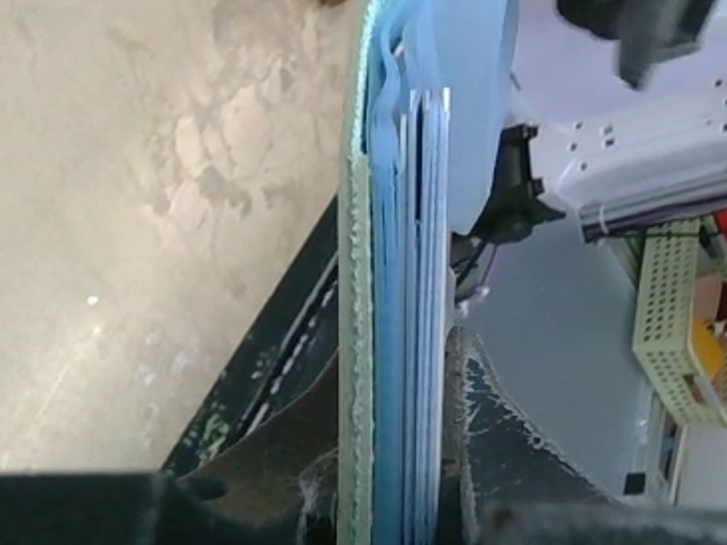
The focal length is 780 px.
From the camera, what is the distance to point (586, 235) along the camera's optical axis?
1.000 m

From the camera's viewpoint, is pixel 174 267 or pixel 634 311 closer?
pixel 174 267

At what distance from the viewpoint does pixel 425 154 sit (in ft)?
0.285

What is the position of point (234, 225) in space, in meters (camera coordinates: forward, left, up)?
(0.566, 0.090, 0.034)

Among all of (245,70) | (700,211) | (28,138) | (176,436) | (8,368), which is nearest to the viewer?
(8,368)

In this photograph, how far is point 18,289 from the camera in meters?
0.445

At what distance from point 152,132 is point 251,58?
0.121m

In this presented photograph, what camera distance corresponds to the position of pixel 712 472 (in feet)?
10.043

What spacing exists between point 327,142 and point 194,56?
0.451 feet

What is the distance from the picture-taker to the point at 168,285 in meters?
0.518

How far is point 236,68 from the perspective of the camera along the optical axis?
59.3cm

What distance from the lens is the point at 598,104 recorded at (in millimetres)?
901

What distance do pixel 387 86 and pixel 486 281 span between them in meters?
0.714

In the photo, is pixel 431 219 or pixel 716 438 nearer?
pixel 431 219

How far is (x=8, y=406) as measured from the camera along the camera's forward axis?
1.417ft

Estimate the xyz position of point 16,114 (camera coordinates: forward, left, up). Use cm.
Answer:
(45.9, 19.5, 9.1)

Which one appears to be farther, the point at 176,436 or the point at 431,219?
the point at 176,436

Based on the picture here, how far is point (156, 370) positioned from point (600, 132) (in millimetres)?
356

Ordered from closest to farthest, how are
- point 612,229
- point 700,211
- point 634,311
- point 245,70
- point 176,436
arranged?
point 176,436 → point 245,70 → point 700,211 → point 612,229 → point 634,311

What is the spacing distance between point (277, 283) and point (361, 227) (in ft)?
1.668

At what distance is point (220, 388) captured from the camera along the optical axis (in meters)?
0.535

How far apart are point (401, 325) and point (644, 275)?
1.085 metres

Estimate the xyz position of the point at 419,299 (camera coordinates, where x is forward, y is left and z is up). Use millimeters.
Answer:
(86, -6, -3)
